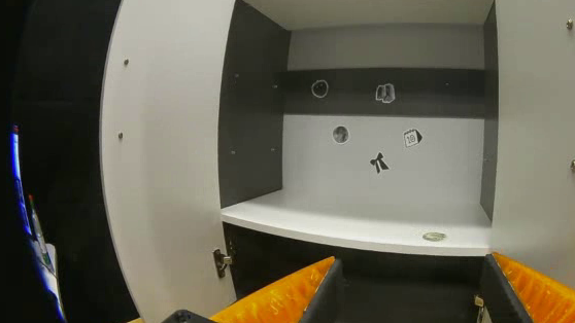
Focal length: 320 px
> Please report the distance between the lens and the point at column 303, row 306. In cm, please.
11.2
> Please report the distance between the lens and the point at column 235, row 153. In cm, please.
62.2
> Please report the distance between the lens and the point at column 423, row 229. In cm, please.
43.8
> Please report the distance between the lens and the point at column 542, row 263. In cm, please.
14.8
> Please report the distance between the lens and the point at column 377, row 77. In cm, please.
65.5
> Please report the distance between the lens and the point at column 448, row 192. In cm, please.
60.6
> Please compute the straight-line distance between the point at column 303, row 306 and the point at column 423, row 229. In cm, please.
38.8
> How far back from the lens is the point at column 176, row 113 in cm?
45.7
